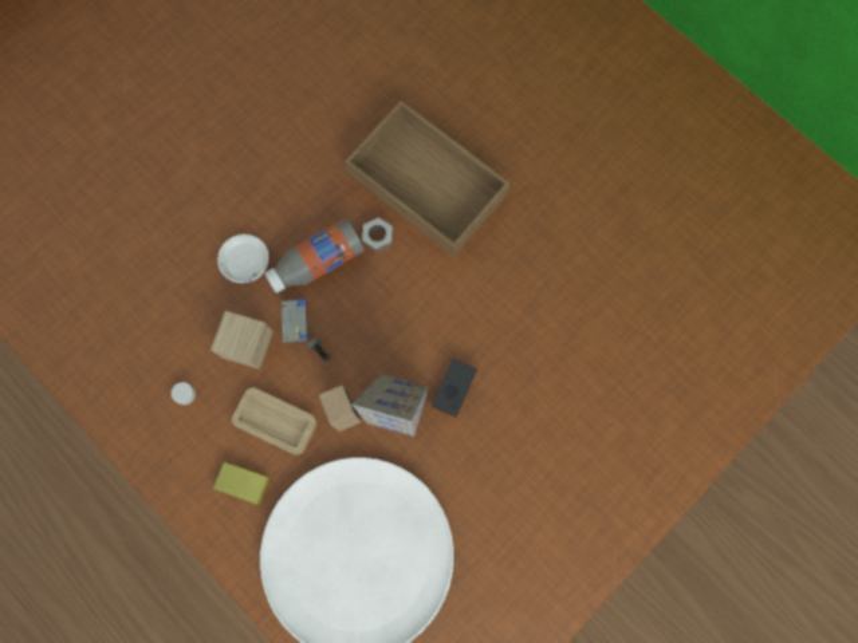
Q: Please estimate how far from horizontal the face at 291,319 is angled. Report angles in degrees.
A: 0°
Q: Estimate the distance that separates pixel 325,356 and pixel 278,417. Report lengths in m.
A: 0.097 meters
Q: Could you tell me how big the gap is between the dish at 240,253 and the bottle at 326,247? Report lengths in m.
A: 0.010 meters
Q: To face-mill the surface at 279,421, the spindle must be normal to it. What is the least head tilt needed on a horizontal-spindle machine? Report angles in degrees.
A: 90°
